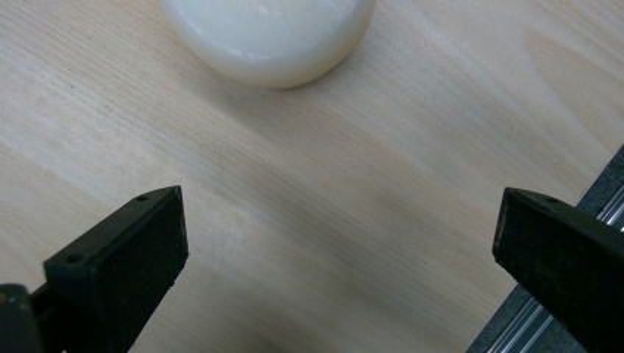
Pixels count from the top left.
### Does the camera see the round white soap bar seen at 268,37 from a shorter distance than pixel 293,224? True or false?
true

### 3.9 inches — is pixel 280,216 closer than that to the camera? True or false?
false

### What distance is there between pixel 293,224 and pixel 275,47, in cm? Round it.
They're about 7 centimetres apart.

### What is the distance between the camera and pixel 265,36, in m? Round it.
Around 0.09 metres.

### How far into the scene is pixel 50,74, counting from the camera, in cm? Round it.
Depth: 12 centimetres.

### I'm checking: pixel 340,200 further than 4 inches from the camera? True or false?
true

